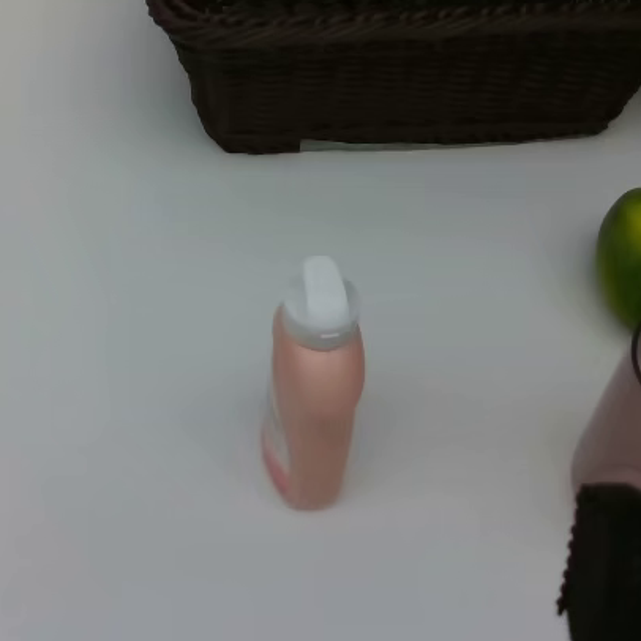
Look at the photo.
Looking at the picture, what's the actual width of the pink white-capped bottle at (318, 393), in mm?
That'd be about 35 millimetres.
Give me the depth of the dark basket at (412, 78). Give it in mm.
It's about 487 millimetres away.
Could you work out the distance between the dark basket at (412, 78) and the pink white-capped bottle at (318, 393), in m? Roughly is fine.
It comes to 0.21 metres.
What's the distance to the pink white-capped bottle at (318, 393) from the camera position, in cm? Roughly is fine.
The pink white-capped bottle at (318, 393) sits about 34 centimetres away.
